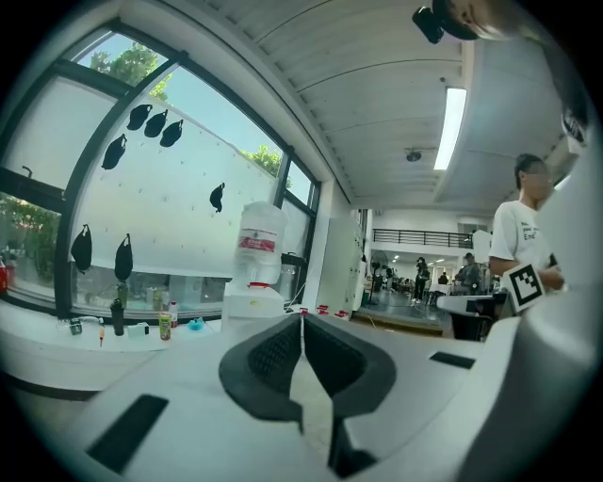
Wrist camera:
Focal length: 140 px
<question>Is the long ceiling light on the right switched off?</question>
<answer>No, the long ceiling light is lit.</answer>
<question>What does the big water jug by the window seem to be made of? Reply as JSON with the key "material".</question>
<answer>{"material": "plastic"}</answer>
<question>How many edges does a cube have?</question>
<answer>12 edges</answer>
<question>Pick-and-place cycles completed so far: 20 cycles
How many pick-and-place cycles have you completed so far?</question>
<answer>20 cycles</answer>
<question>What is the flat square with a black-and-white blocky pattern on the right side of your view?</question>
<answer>It is a fiducial marker, a printed tag that cameras can detect.</answer>
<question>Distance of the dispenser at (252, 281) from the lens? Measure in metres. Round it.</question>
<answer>0.7 m</answer>
